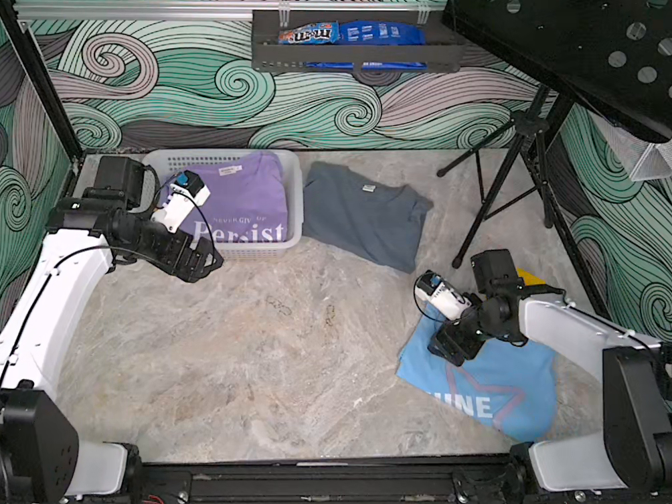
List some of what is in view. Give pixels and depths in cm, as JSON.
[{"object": "blue candy packet", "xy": [370, 33], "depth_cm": 93.7}]
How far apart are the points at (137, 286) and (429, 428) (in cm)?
60.4
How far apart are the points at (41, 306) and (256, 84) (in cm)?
77.7
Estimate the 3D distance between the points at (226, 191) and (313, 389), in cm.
46.5
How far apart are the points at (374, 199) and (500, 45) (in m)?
0.44
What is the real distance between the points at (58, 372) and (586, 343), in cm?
55.1
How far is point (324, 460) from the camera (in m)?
0.79
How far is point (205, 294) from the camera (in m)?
0.98
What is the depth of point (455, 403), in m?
0.83
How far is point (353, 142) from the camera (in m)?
1.26
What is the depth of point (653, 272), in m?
0.90
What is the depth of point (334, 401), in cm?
84.6
